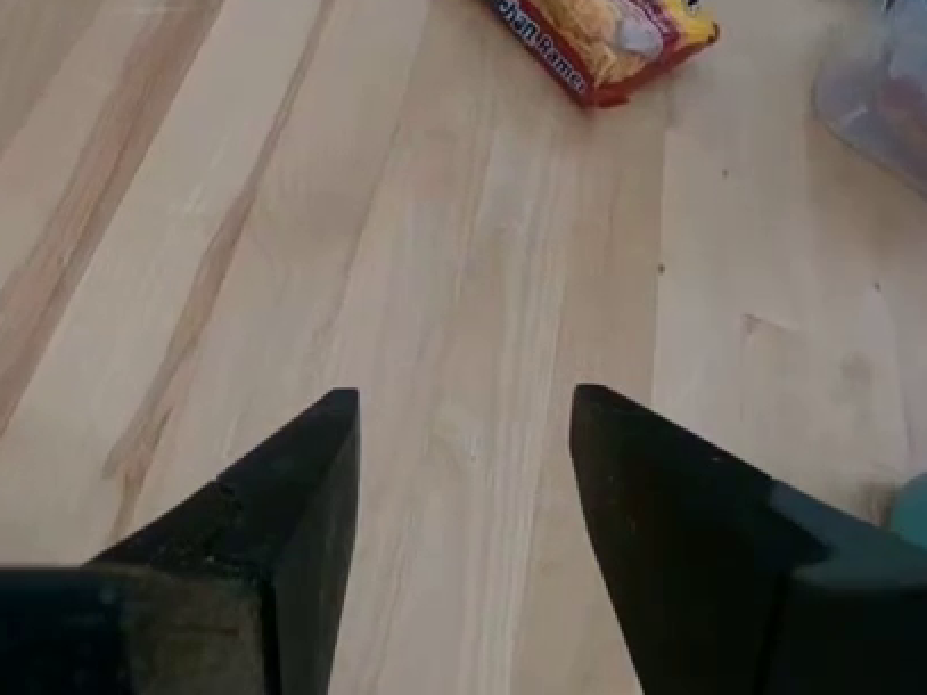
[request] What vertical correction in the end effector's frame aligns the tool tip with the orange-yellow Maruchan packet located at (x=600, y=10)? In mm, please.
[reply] up 57
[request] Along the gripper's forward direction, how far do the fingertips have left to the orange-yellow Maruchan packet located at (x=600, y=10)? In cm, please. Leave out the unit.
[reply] 28.7
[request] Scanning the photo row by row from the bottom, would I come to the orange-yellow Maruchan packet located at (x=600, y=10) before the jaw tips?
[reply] no
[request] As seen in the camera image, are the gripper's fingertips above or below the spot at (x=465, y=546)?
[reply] above
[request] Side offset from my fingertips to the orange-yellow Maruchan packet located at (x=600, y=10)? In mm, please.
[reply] right 89
